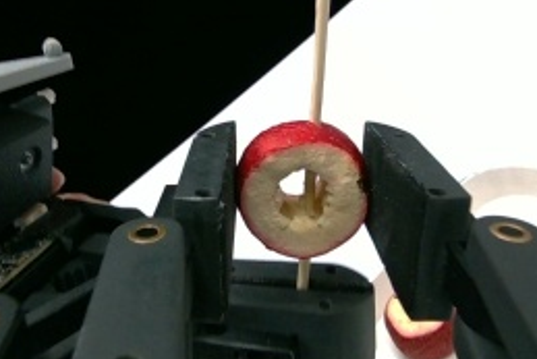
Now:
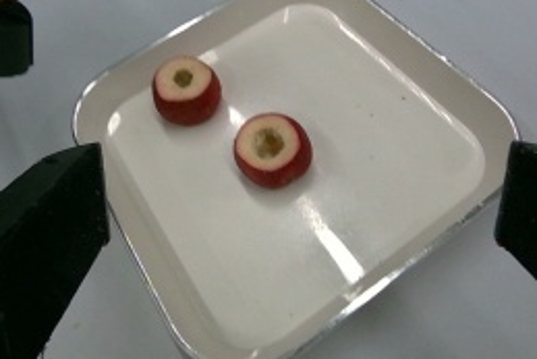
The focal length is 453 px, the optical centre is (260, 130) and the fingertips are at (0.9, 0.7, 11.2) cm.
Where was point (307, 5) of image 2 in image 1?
[511, 196]
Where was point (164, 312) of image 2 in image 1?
out of view
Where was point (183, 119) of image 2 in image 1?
[428, 355]
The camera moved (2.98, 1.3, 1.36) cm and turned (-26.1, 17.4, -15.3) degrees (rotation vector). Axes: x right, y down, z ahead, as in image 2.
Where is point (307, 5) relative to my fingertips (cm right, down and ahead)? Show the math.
Match in image 1: (511, 196)
Lens distortion: small
Without the rotation = (511, 196) rotated by (26.1, -17.4, 15.3) degrees = (358, 32)
Shift in x = 358 - 307 = 51 px
Pixels from centre = 358 - 260 = 98 px
Depth = (focal length * move right - pixels from centre * move ahead) / shift = (453 * 2.98 - 98 * 1.36) / 51 = (1349.94 - 133.28) / 51 = 1216.66 / 51 = 23.9 cm
Right of the camera = (x - centre x) * depth / focal length = (307 - 260) * 23.9 / 453 = 2.5 cm
Down from the camera = (y - centre y) * depth / focal length = (5 - 130) * 23.9 / 453 = -6.6 cm
From the fingertips = (right, down, depth) - fingertips = (2.5, -6.6, 23.9) - (0.9, 0.7, 11.2) = (1.6, -7.3, 12.7) cm
Would closing now pinch that exact spot? no
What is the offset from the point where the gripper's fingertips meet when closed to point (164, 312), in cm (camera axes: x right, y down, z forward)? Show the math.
Match in image 1: out of view, so can't triangulate
Depth by eye ≈ 15.5 cm
Right of the camera = (x - centre x) * depth / focal length = (164 - 260) * 15.5 / 453 = -3.3 cm
Down from the camera = (y - centre y) * depth / focal length = (312 - 130) * 15.5 / 453 = 6.2 cm
From the fingertips = (right, down, depth) - fingertips = (-3.3, 6.2, 15.5) - (0.9, 0.7, 11.2) = (-4.2, 5.5, 4.3) cm
Would closing now pinch that exact spot? no
